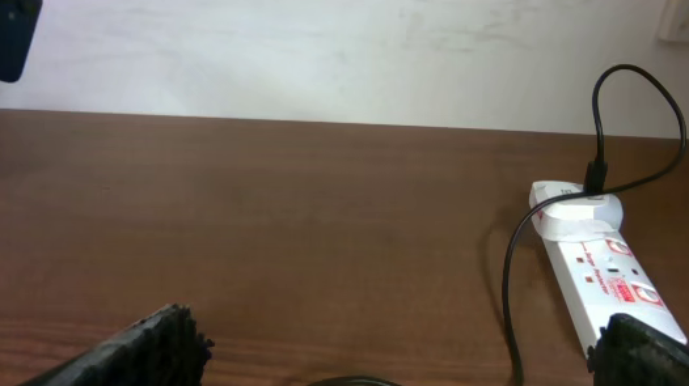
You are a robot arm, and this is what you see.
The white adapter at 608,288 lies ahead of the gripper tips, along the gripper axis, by 7.0 in.
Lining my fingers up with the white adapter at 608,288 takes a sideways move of 5.9 in to the right.
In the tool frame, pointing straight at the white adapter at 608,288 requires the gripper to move down.
